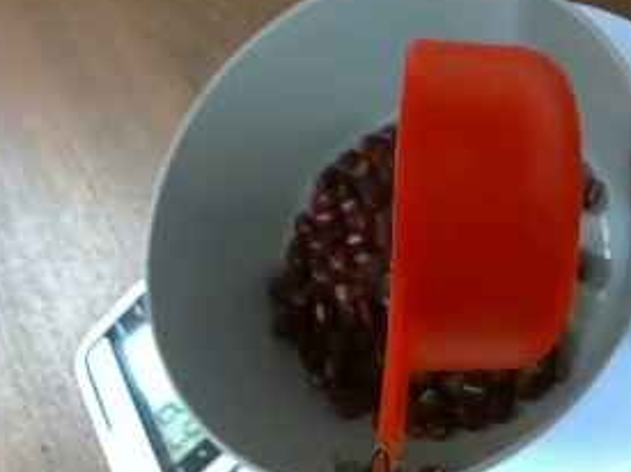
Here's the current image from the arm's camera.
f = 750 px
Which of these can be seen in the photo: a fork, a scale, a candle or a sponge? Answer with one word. Scale
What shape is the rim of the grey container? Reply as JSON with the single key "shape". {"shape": "round"}
Estimate how far the scoop near (476, 211) lies from the beans near (329, 287) in the physical scene. (Unit: cm) Leave out the unit. 9.2
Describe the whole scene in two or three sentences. A grey bowl holding small dark red beans sits on a white digital scale, which rests on a brown wood-look surface. A bright orange-red scoop is held over the bowl, hiding part of the beans.
Of the scoop near (476, 211) and point (255, 374), which lies nearer to the camera? scoop near (476, 211)
From this vantage point, how far off is the beans near (329, 287) in cm? Leave out the unit. 19.7
